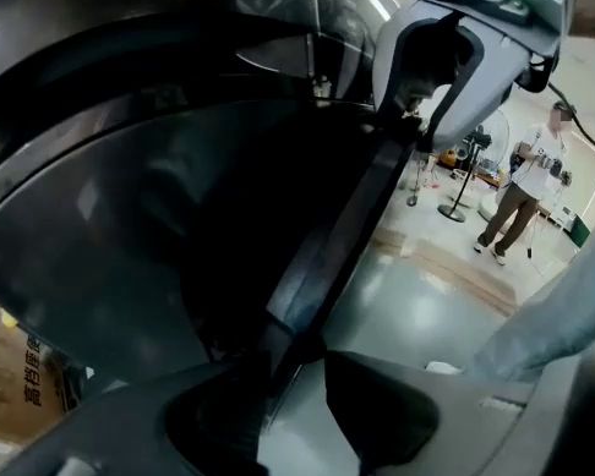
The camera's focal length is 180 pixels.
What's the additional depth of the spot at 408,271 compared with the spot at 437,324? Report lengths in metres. 0.267 m.
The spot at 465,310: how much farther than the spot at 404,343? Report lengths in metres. 0.116 m.
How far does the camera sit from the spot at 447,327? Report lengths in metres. 0.650 m.
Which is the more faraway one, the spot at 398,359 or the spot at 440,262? The spot at 440,262.
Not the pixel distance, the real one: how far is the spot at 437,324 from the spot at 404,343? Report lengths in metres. 0.219 m.
